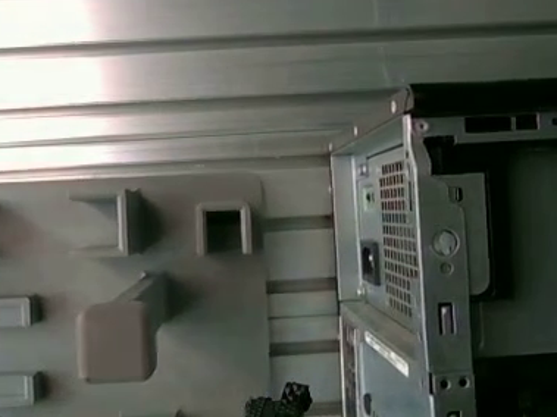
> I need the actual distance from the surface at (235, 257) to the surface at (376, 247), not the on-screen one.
Approximately 3.6 inches
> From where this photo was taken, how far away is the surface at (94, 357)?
Approximately 8.8 inches
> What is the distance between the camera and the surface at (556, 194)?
Approximately 8.9 inches
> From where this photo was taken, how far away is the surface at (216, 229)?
Approximately 14.0 inches
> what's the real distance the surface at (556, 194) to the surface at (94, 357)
Approximately 7.4 inches
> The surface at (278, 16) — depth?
Approximately 14.8 inches
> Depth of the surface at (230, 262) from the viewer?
Approximately 14.4 inches
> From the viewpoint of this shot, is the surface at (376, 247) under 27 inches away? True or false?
True
